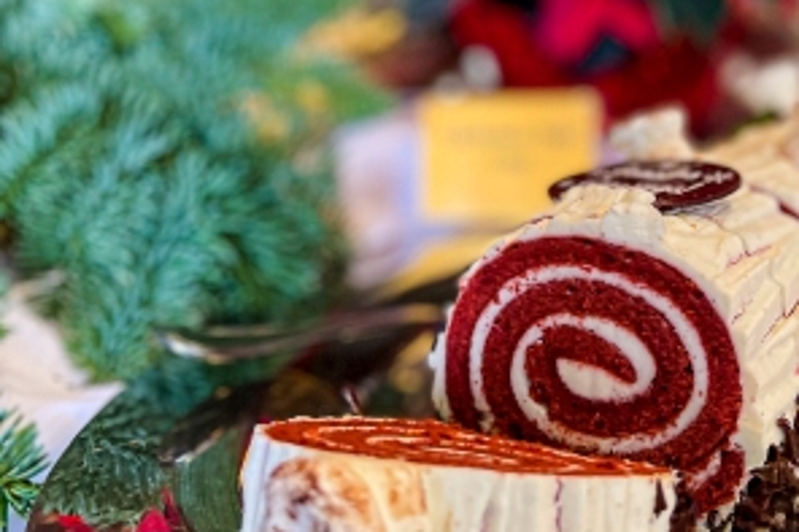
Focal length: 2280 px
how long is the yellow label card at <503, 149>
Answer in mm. approximately 94 millimeters
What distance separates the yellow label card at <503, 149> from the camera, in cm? approximately 113.3 centimeters
